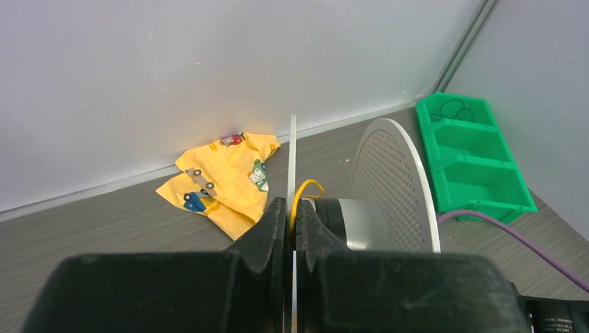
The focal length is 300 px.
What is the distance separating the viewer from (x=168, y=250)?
554mm

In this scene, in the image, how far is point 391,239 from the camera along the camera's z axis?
174 millimetres

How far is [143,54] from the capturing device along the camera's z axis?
0.483 m

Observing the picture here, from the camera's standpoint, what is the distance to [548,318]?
322 mm

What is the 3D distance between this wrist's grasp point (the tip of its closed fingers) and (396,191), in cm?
6.6

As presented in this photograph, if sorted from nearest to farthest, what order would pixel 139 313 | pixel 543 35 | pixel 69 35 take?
pixel 139 313 < pixel 69 35 < pixel 543 35

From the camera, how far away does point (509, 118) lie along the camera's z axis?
2.557ft

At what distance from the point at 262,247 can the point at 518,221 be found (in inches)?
31.42

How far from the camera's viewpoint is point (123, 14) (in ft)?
1.411

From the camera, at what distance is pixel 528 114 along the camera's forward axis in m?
0.737

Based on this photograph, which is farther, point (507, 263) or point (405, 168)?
point (507, 263)

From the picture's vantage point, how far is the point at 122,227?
22.53 inches

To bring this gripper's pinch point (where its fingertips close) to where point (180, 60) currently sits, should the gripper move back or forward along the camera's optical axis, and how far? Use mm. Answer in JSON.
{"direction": "forward", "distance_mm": 369}

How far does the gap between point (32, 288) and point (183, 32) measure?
0.491m

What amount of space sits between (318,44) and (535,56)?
0.514 metres

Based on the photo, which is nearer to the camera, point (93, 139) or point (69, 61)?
point (69, 61)

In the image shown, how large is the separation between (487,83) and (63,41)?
93.5 cm

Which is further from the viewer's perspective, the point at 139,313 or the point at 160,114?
the point at 160,114

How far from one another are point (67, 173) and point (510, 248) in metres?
0.922

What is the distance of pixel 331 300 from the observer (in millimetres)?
30

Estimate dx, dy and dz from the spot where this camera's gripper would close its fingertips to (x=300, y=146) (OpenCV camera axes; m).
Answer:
(0.018, -0.072, 0.603)

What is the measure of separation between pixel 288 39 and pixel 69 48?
35.8 cm

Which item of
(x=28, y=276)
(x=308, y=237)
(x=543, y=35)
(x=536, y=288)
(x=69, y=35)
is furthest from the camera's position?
(x=543, y=35)

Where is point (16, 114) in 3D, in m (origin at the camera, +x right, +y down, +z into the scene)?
(-0.435, -0.084, 0.464)

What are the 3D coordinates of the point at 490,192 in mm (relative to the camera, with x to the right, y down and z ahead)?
(473, 58, 719)

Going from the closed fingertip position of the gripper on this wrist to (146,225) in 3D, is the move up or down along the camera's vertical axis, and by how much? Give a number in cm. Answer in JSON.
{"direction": "down", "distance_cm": 9.3}

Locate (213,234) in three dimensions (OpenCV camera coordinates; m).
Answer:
(-0.157, 0.129, 0.582)
